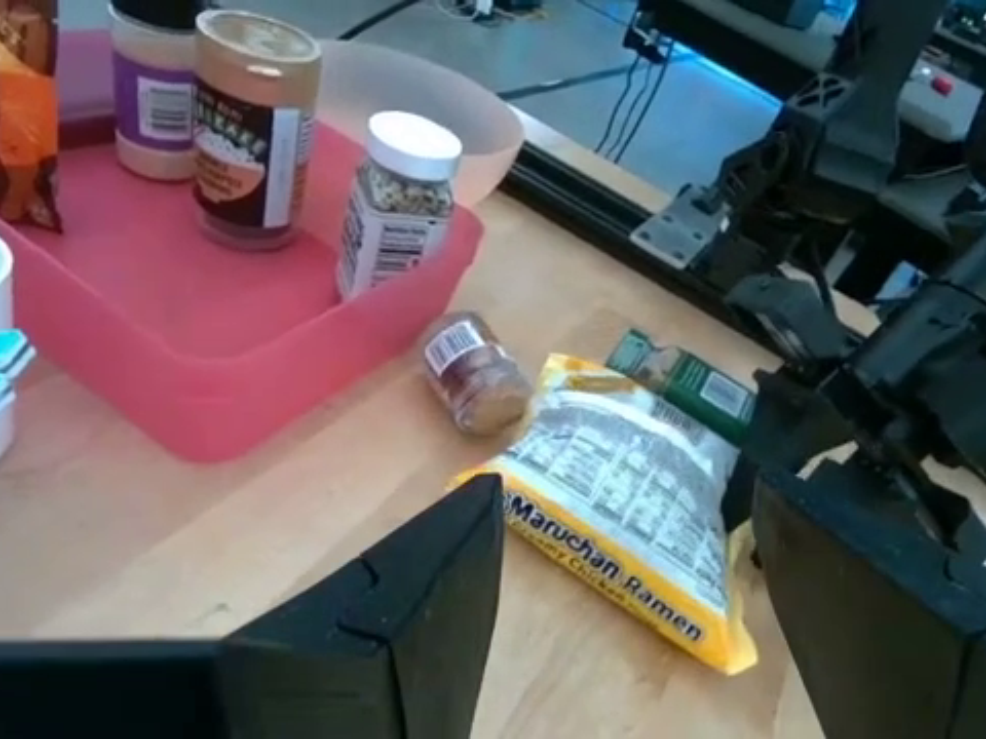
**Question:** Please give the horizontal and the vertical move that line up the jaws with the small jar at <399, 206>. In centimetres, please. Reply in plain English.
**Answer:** Adjust 8.9 centimeters to the left and 2.3 centimeters up.

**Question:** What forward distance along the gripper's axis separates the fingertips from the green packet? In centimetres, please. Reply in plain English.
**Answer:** About 25.0 centimeters along the axis.

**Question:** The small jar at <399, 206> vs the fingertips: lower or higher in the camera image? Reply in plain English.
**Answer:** In the camera image, the small jar at <399, 206> appears higher than the fingertips.

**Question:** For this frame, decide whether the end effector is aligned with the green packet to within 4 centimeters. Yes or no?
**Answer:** no

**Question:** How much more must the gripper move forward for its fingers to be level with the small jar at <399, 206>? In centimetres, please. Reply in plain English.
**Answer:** Close to 23.1 centimeters.

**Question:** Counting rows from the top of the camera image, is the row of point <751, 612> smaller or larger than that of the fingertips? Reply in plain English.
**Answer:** The row number is larger for point <751, 612>.

